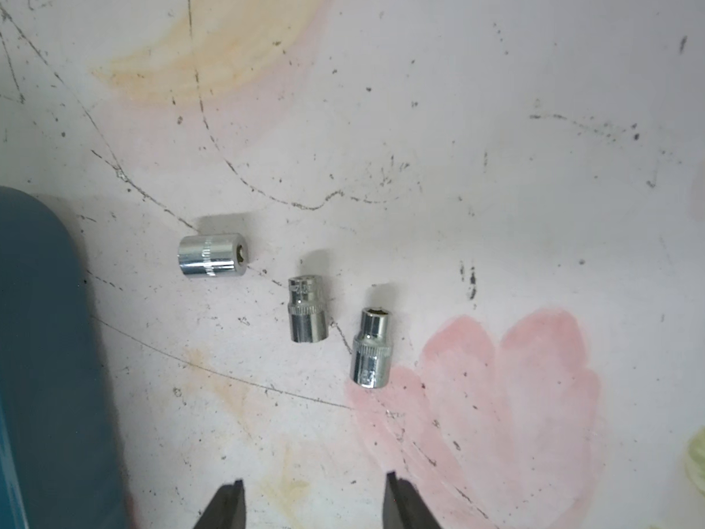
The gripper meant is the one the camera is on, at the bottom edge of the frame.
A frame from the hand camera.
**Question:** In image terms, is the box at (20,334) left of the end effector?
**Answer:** yes

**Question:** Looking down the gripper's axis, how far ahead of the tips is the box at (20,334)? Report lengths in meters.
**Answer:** 0.058

